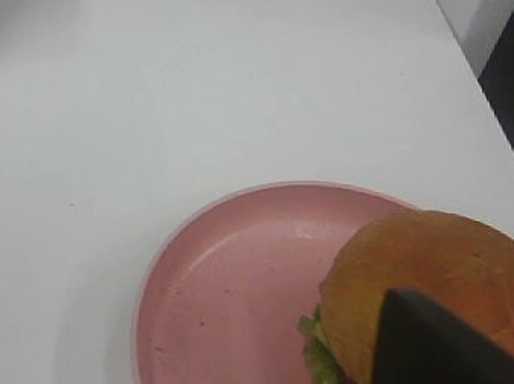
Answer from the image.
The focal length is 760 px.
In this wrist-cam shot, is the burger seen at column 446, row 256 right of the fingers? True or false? True
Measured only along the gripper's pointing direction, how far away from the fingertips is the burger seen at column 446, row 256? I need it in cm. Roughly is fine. 14 centimetres
